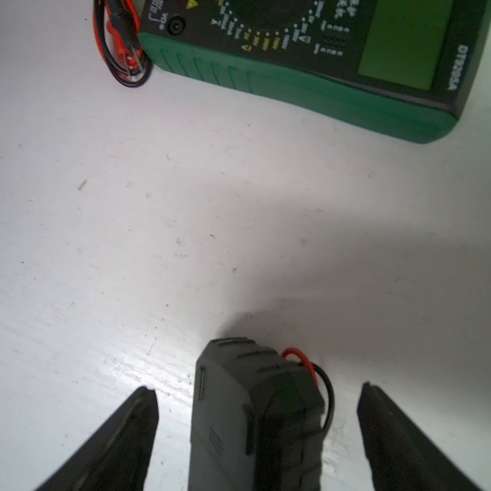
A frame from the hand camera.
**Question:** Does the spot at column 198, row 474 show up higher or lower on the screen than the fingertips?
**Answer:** Lower.

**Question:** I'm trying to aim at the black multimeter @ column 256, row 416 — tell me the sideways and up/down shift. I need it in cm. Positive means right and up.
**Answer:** (+0.0, -0.1)

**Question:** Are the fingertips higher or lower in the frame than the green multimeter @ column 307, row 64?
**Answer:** Lower.

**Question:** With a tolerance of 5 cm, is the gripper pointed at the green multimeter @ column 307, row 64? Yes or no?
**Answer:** No.

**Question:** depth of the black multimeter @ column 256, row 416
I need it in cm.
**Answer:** 9.2

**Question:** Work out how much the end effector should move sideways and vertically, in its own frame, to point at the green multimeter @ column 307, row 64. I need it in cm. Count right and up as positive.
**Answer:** (+2.3, +10.0)

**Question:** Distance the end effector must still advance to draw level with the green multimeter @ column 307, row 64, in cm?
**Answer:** 9.0

